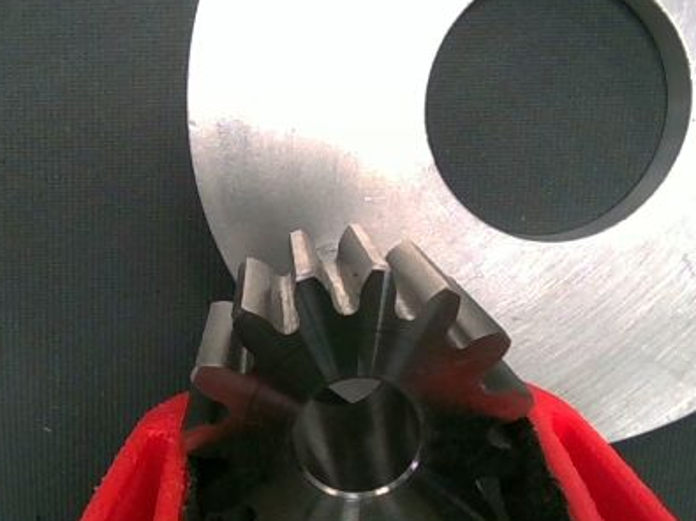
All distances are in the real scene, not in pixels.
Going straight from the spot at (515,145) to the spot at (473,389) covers 6.9cm.
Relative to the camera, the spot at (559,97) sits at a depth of 13.5cm.
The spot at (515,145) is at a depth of 13.5cm.
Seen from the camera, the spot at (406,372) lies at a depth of 7.9cm.
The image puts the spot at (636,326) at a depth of 14.0cm.
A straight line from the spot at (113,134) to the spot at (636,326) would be 10.9cm long.
